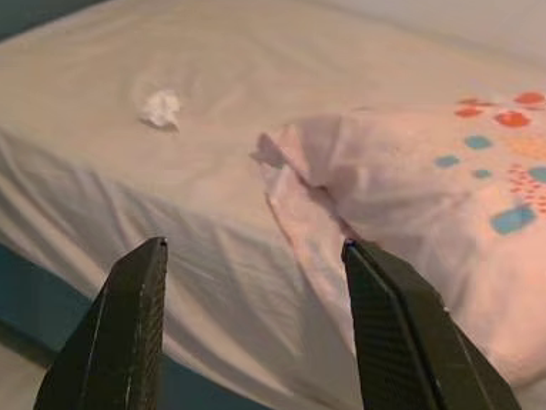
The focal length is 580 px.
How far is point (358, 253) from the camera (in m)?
0.107
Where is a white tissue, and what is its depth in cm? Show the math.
Position in the image: (160, 110)
Opposite edges: (143, 108), (180, 108)
Span in pixels = 180 - 143 = 37 px
True span ≈ 5.1 cm
Distance from the camera = focal length · true span / span in pixels = 580 · 5.1 / 37 = 79.9 cm
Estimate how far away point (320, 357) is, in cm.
60.2
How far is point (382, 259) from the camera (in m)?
0.100
